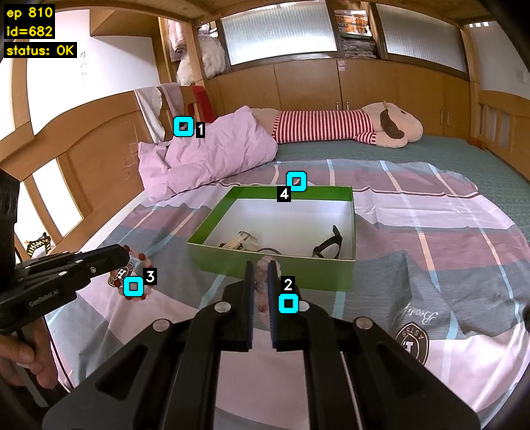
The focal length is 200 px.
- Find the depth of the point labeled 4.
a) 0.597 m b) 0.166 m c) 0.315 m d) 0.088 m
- a
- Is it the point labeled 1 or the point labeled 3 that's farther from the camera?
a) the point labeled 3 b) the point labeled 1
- b
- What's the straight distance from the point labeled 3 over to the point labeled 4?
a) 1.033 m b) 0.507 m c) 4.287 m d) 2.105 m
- b
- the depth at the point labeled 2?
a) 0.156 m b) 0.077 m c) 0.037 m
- b
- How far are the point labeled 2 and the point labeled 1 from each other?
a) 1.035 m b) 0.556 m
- a
